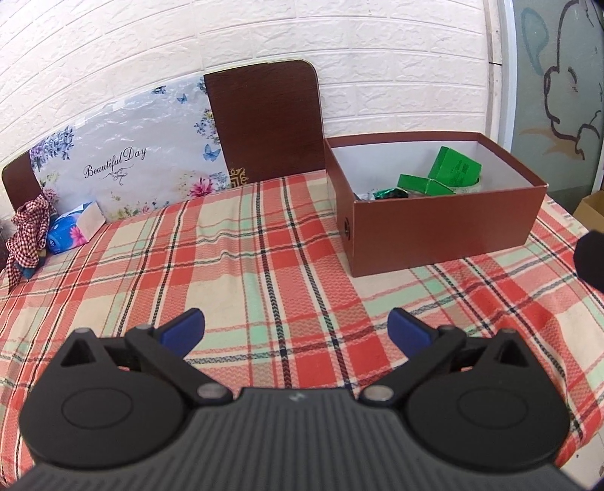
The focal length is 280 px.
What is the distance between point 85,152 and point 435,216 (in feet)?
2.128

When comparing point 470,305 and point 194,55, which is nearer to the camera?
point 470,305

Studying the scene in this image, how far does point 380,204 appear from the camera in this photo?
0.257 meters

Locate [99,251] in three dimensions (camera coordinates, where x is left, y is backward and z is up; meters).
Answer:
(0.372, -0.444, -0.015)

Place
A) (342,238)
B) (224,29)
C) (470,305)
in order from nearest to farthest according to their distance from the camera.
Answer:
(470,305), (342,238), (224,29)

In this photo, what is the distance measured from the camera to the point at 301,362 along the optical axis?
24.4 centimetres

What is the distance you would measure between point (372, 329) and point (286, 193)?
1.004 feet

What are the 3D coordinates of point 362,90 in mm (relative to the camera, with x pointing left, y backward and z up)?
(-144, -519, 322)

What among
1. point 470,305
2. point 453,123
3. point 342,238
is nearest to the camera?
point 470,305

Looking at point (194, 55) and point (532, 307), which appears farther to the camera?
point (194, 55)

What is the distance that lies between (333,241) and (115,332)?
1.026ft

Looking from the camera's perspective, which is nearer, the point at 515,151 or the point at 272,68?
the point at 272,68

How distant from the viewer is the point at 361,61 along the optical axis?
1.580ft

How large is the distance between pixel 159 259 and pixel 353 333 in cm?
30.7

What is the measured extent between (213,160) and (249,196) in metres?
0.117

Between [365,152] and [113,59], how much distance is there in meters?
0.526

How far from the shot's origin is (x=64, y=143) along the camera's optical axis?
434 millimetres

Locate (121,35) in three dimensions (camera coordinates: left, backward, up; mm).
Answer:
(343, -362, 413)

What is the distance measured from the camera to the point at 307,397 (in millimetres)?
58

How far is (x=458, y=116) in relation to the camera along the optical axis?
0.572m

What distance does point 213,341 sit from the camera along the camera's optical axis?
0.274 meters

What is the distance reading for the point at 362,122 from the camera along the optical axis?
561mm

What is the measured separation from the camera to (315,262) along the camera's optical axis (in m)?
0.354
